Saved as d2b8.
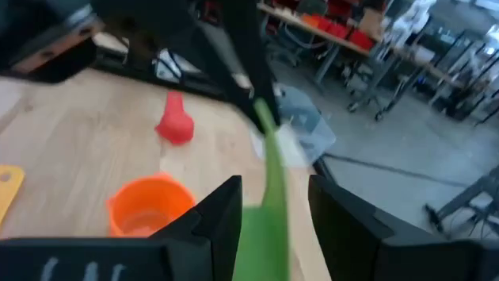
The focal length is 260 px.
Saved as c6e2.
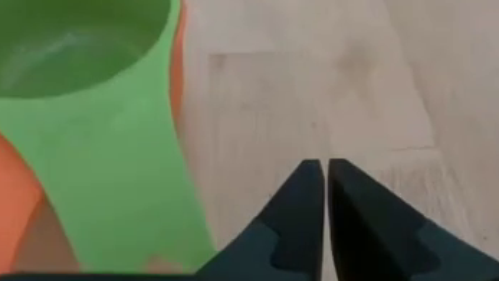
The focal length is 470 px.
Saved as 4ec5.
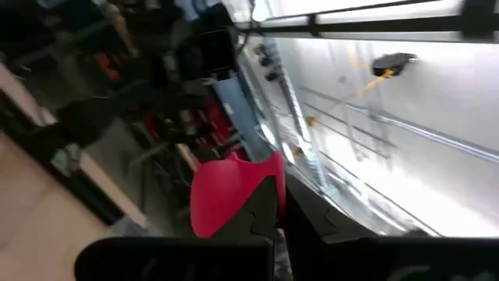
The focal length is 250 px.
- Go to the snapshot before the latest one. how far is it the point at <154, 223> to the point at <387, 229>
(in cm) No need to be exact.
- 6 centimetres.
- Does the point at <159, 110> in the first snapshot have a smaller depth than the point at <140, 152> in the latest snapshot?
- Yes.
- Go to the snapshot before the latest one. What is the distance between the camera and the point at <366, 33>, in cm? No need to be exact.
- 22 centimetres.
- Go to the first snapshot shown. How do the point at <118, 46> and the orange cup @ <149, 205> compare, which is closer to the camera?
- The orange cup @ <149, 205>.
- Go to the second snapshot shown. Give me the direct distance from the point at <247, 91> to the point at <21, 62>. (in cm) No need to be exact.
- 9 centimetres.
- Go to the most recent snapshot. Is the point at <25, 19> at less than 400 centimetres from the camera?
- Yes.
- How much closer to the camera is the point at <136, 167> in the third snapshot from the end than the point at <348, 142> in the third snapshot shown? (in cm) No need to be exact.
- 360 centimetres.
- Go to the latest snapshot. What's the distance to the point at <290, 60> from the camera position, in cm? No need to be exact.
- 422 centimetres.
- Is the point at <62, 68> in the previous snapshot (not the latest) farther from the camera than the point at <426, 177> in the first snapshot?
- No.
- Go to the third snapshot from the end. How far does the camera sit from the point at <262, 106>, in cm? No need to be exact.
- 12 centimetres.
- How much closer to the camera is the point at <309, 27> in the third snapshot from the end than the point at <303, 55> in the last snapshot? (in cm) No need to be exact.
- 102 centimetres.
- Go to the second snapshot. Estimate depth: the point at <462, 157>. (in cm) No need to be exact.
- 18 centimetres.
